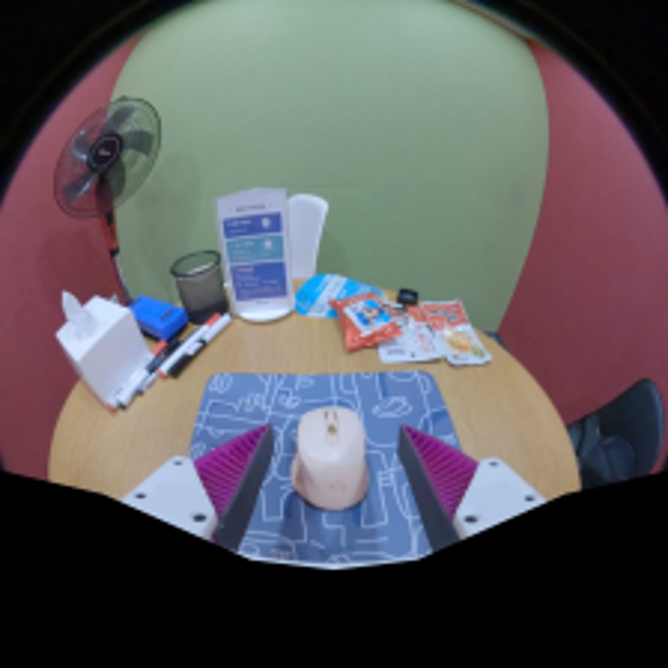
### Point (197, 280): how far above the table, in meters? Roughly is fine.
Point (197, 280) is 0.08 m above the table.

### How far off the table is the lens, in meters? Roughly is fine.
The camera is 0.26 m above the table.

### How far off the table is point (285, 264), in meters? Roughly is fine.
Measured up from the table, point (285, 264) is at 0.09 m.

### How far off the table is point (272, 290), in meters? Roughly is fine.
Relative to the table, the height of point (272, 290) is 0.04 m.

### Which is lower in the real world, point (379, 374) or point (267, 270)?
The one that's lower is point (379, 374).

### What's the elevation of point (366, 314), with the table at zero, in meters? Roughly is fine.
Point (366, 314) is 0.03 m above the table.

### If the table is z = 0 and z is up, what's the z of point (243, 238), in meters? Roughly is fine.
Relative to the table, the height of point (243, 238) is 0.13 m.

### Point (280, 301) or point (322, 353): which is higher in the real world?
The one that's higher is point (280, 301).

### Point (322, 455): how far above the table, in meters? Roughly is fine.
Relative to the table, the height of point (322, 455) is 0.05 m.

